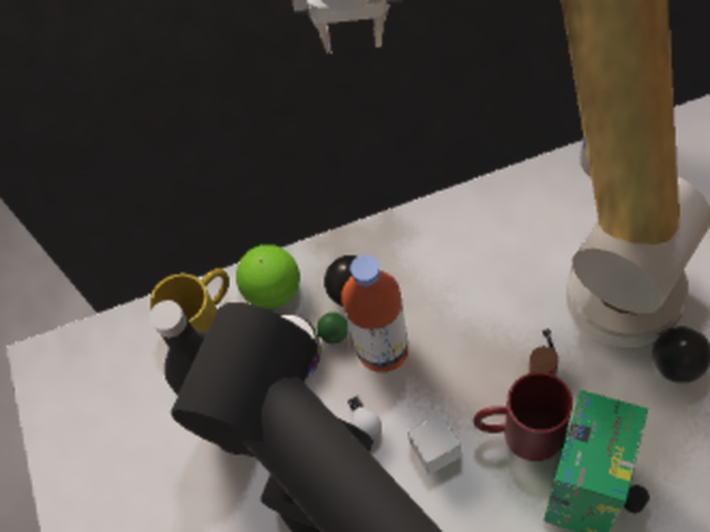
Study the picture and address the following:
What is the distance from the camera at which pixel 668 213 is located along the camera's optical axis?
0.922 metres

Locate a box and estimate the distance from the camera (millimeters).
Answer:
(595,464), 857 millimeters

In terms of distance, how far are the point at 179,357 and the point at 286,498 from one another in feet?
0.583

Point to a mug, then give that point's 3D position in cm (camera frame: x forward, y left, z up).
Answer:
(535, 410), at (105.7, -21.3, -17.2)

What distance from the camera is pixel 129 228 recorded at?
163.5 cm

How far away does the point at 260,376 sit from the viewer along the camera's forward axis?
715mm

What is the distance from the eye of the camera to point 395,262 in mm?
1185

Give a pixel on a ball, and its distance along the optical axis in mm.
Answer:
(683, 355), 1008 mm

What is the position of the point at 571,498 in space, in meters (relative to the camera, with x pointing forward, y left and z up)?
(0.885, -0.217, -0.233)

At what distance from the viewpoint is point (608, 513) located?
0.886 m

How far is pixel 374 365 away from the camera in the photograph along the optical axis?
43.08 inches

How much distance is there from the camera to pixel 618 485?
84.4 centimetres

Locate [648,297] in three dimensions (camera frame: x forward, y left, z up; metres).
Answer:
(0.972, -0.318, -0.034)

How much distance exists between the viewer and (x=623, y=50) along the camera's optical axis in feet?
2.476
